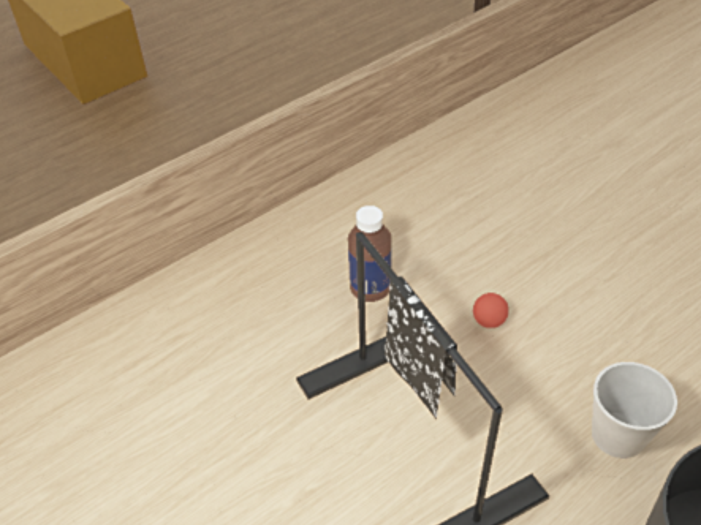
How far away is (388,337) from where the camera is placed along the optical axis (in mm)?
825

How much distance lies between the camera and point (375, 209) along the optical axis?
97.1 cm

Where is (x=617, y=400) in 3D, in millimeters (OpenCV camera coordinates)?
(291, 151, 903)

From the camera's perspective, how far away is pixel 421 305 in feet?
2.455

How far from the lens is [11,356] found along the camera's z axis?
0.996 meters

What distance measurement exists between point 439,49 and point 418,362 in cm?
56.7

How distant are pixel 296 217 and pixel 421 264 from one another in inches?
7.45

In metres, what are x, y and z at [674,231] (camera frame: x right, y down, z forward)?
(0.429, -0.040, 1.107)

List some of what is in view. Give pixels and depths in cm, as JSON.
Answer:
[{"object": "cup", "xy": [630, 405], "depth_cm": 90.2}, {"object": "ball", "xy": [491, 310], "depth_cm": 97.5}]

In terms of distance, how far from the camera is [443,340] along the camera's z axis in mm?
721

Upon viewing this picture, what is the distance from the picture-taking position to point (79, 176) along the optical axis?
2.532 meters

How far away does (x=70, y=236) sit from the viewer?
0.959 metres

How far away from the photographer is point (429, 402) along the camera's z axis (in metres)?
0.795
